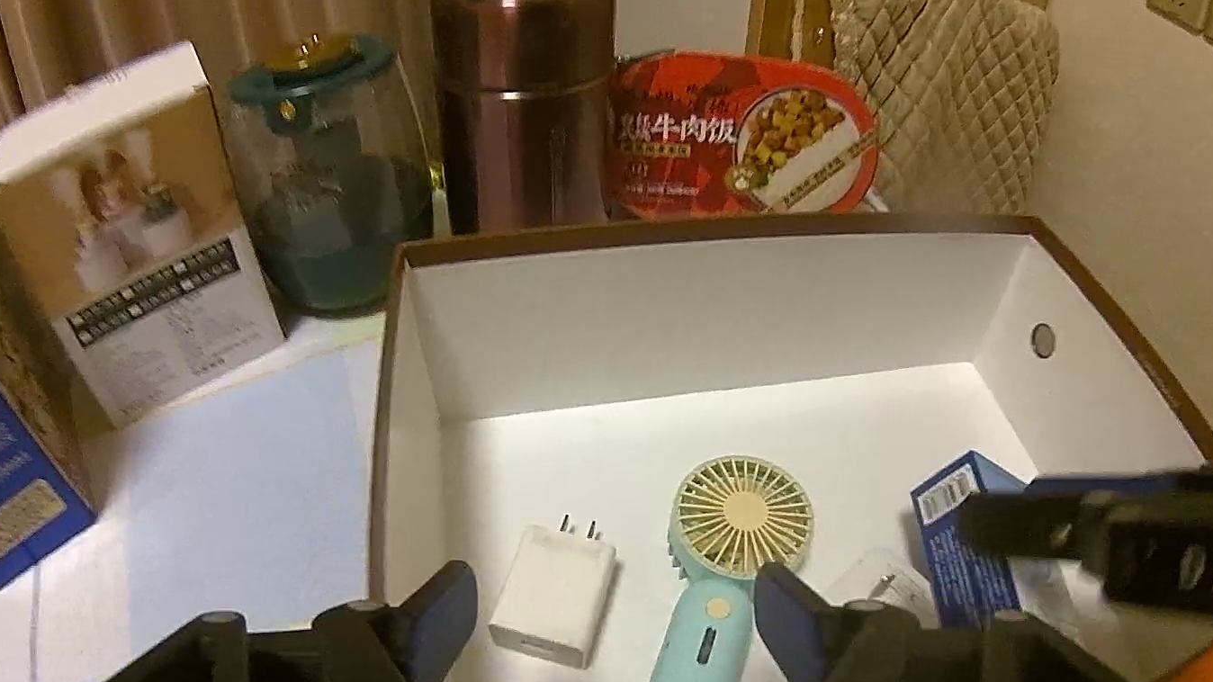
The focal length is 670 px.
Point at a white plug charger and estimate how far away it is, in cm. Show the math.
Position in the image: (557, 581)
Edges: (507, 573), (605, 602)
Apparent size = sqrt((605 - 507)^2 + (602 - 573)^2) = 102 px
True size ≈ 4.2 cm
Depth = focal length * true size / apparent size = 670 * 4.2 / 102 = 27.6 cm
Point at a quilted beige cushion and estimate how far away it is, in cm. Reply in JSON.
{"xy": [957, 66], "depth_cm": 54.7}
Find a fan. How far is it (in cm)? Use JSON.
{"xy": [737, 516], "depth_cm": 28.3}
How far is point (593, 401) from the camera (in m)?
0.363
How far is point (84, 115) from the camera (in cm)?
24.2
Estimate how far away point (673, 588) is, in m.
0.298
